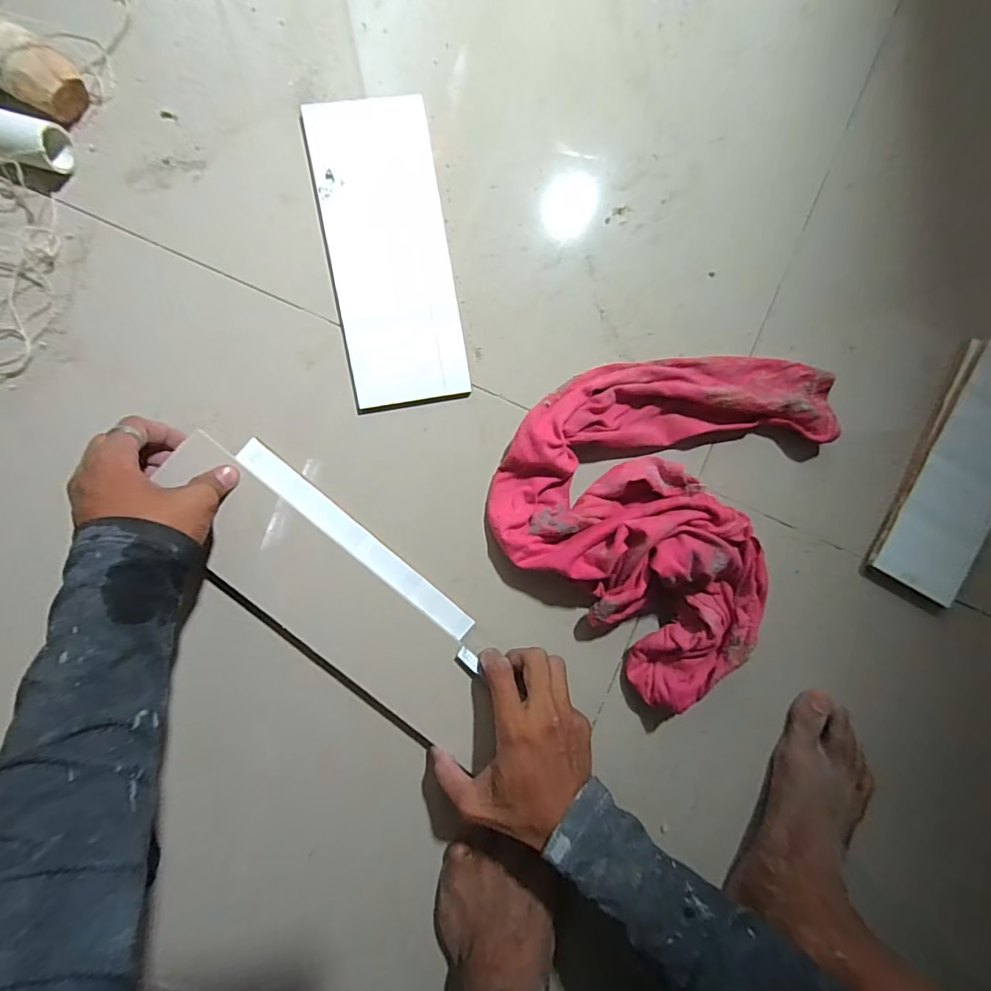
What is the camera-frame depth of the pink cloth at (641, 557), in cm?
42.3
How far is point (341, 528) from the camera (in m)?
0.42
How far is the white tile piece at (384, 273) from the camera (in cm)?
41.2
